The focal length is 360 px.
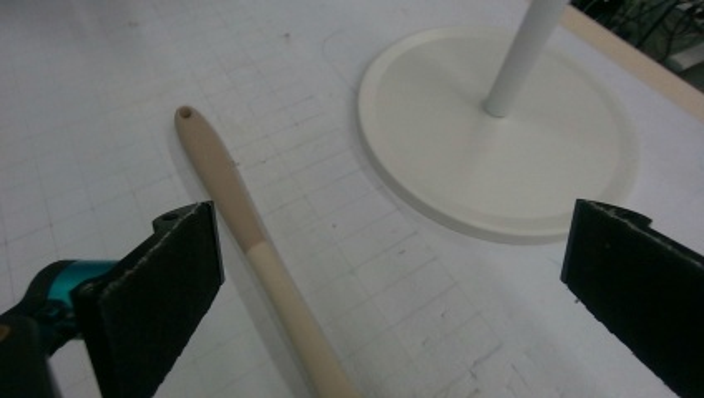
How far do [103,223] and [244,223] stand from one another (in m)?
0.09

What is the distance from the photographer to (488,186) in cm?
23.5

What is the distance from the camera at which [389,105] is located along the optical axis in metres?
0.27

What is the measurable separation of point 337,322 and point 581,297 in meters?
0.13

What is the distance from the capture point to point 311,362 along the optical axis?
17.8cm

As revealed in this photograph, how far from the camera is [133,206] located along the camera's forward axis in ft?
0.74

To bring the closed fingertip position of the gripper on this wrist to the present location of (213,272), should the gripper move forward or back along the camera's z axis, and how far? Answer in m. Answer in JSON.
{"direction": "back", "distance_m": 0.025}

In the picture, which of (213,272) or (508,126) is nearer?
(213,272)

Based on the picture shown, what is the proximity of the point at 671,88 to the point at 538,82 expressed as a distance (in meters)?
0.13

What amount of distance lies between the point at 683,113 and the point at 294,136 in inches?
12.50

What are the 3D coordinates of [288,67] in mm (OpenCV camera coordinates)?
(-53, -110, 302)

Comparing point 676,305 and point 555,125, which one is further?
point 555,125

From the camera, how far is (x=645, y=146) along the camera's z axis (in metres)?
0.28

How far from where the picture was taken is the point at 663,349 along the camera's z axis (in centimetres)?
6.7

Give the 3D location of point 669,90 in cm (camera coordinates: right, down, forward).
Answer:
(27.6, -9.4, 31.1)

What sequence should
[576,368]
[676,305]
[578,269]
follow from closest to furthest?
[676,305] → [578,269] → [576,368]

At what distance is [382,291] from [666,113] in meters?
0.28

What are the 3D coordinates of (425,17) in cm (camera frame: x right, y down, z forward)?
(7.2, -17.6, 35.0)

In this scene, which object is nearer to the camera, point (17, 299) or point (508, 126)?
point (17, 299)

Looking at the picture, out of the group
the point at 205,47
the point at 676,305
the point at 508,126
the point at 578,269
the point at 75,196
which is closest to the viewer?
the point at 676,305

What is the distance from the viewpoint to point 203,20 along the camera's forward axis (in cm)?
32.8

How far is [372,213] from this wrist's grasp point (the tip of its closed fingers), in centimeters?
12.1

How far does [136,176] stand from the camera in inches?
9.39

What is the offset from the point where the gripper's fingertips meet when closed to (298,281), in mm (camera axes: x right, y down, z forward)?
(-40, 41, 95)

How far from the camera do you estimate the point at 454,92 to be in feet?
0.92

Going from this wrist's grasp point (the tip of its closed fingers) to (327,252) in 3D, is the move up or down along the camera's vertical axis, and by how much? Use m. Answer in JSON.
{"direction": "down", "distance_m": 0.026}

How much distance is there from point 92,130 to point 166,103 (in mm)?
54
